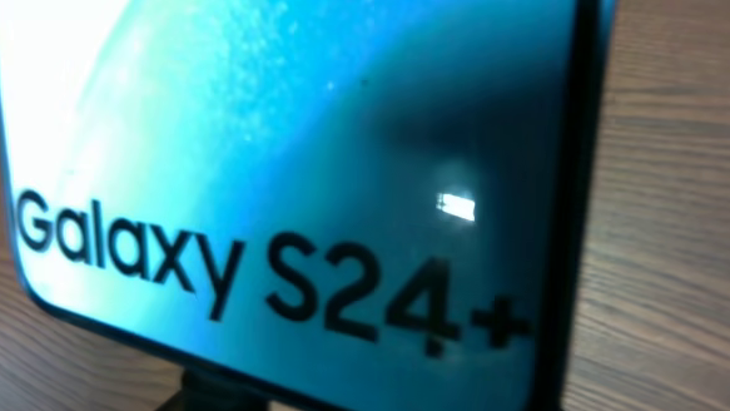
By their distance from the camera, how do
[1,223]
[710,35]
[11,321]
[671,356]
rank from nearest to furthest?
[671,356] → [710,35] → [11,321] → [1,223]

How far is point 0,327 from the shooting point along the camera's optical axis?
35.1cm

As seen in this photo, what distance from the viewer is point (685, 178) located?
251 millimetres

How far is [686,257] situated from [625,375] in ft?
0.262

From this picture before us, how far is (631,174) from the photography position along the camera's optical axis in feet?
0.851

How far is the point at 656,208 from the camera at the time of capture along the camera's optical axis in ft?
0.820

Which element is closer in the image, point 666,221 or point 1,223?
point 666,221

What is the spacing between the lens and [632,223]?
0.823 ft

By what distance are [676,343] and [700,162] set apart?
0.374 ft

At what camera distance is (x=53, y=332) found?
336 mm

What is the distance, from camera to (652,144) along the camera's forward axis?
0.857ft

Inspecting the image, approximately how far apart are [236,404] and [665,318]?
26.0 cm

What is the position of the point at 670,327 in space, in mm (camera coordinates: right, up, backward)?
(177, -71, -231)

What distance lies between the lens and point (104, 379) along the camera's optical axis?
1.024ft

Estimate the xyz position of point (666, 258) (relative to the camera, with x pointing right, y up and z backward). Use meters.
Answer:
(0.183, -0.032, -0.241)

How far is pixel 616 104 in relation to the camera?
0.901 feet

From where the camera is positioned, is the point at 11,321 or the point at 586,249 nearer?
the point at 586,249

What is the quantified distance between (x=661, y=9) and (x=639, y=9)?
14 millimetres

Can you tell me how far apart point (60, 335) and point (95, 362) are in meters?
0.045

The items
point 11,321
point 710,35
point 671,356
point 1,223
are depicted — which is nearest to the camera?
point 671,356

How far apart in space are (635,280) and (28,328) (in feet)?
1.515

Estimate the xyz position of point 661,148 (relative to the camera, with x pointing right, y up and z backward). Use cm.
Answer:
(19.4, 3.7, -25.9)

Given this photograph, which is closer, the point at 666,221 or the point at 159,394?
the point at 666,221
